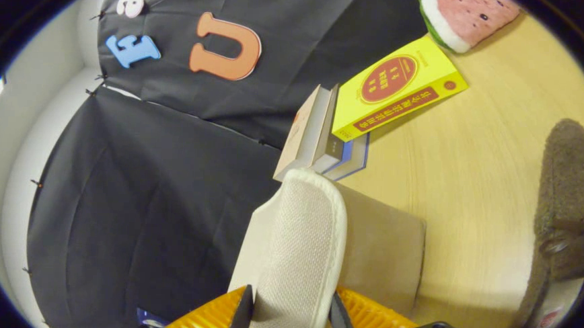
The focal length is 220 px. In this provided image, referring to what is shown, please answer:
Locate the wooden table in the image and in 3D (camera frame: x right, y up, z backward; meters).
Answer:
(479, 166), at (0.212, 0.007, -0.177)

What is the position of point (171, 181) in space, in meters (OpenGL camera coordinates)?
(-0.597, -0.079, -0.953)

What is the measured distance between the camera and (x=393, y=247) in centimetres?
16.5

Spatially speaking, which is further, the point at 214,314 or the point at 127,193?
the point at 127,193

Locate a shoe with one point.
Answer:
(570, 195)

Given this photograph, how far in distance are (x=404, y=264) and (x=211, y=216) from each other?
91.2 cm

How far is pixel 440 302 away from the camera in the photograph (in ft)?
0.435

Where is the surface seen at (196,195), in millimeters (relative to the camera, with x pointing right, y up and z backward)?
(-450, -162, -945)

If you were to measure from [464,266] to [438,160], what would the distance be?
16.2 cm

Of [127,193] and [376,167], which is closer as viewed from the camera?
[376,167]

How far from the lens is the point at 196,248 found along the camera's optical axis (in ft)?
2.817

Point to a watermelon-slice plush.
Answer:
[465,8]

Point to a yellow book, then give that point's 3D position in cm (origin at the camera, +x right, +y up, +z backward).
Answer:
[398,85], at (17.7, 15.9, -31.4)

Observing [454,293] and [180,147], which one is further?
[180,147]

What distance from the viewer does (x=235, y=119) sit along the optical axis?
1.003 m

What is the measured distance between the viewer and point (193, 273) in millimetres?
799

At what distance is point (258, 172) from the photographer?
3.262ft

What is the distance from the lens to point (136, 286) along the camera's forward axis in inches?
25.67

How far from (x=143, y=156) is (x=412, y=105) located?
1192mm

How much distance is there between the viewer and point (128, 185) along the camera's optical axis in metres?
0.888

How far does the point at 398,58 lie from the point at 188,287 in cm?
120.6
